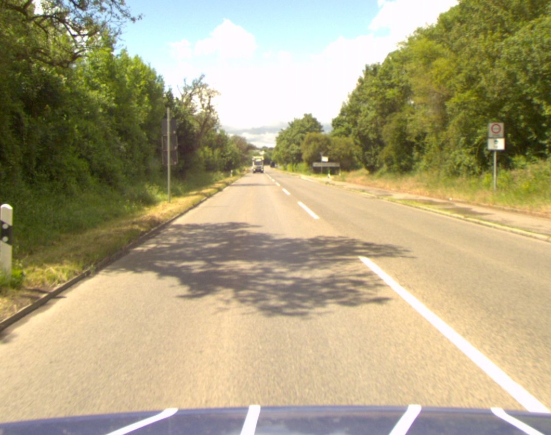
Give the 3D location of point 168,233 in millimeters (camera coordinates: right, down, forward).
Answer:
(-2832, 373, 12391)

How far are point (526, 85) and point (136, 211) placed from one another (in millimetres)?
15544

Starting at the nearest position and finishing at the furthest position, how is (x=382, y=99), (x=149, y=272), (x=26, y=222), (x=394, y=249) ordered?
(x=149, y=272), (x=394, y=249), (x=26, y=222), (x=382, y=99)

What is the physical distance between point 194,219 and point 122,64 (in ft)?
40.3

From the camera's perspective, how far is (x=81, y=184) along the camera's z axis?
55.7 ft

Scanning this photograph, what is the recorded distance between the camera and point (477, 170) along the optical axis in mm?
22065

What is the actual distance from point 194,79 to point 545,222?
1219 inches

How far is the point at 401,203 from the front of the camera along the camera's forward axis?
20.5m

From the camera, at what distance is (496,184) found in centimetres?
1941

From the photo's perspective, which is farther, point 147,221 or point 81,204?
point 81,204

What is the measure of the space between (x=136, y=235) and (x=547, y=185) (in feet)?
45.4

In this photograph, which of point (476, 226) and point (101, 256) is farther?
point (476, 226)

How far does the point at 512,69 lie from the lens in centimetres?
1792

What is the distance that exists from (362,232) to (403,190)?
57.6ft

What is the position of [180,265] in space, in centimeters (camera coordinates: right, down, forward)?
(-167, 82, 831)

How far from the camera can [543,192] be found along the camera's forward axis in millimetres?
16604

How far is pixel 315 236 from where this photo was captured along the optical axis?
10577 mm

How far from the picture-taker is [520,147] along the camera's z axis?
20.3 m

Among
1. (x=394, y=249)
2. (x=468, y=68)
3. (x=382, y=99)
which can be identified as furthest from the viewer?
(x=382, y=99)

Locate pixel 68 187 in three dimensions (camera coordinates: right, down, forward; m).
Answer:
(-7.01, -1.04, 15.68)

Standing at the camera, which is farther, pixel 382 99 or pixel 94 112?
pixel 382 99

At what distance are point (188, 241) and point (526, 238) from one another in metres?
7.63

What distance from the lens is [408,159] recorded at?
31468 mm
